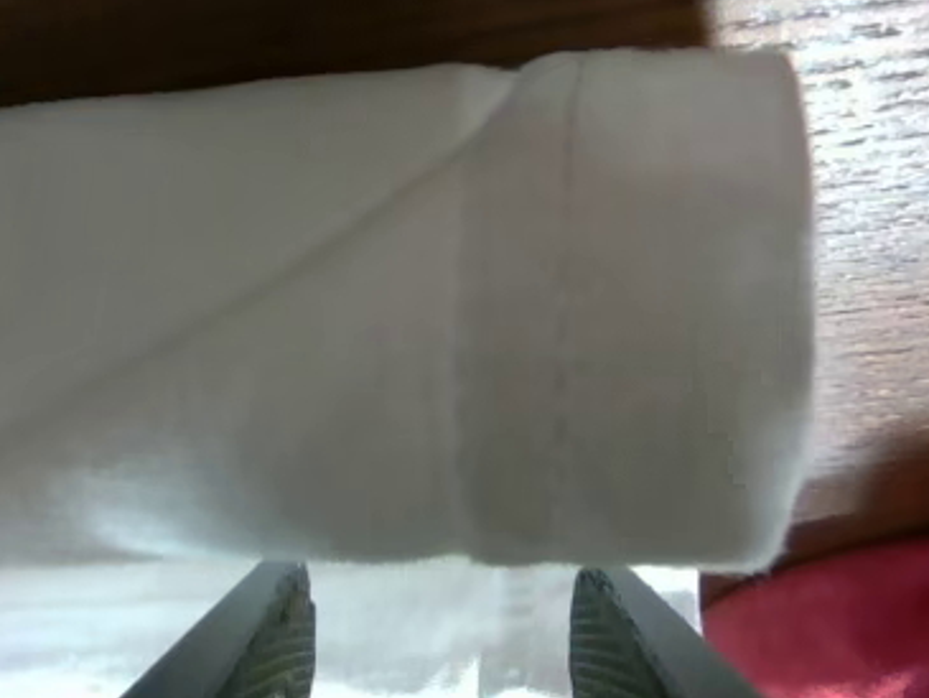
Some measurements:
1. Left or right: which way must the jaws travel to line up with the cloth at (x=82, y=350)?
Left.
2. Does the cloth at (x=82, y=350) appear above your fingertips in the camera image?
Yes.
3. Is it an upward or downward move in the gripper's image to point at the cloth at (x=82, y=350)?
Up.
